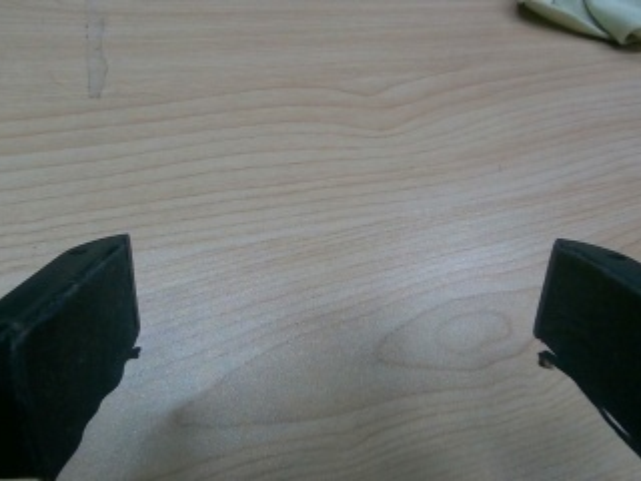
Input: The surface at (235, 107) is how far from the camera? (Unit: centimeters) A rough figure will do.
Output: about 19 cm
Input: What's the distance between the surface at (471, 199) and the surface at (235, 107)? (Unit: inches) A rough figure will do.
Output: about 4 in
